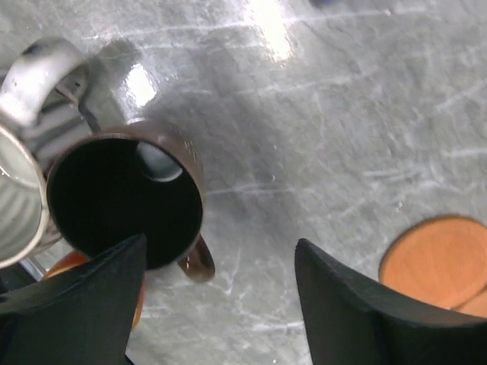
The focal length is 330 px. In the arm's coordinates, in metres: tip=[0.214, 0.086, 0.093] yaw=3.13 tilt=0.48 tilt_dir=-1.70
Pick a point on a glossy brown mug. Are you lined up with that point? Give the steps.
Glossy brown mug: pixel (129, 180)
Spot straight below the gripper: (218, 179)
Error right in the picture ≈ -0.057 m
Error up in the picture ≈ 0.004 m
Picture right, in the arm's axes = (cos(yaw), sin(yaw)) = (cos(3.13), sin(3.13)) = (-1.000, 0.012)
Picture up, in the arm's axes = (-sin(yaw), cos(yaw)) = (-0.012, -1.000)
Move = error right · picture right + error up · picture up = -0.057 · (-1.000, 0.012) + 0.004 · (-0.012, -1.000) = (0.057, -0.005) m
Goal = tip + move = (0.214, 0.086) + (0.057, -0.005) = (0.271, 0.081) m
Length of the move = √(0.057² + (-0.005)²) = 0.057 m
Lined up (within 0.02 m)? 0.057 ≥ 0.02, so no
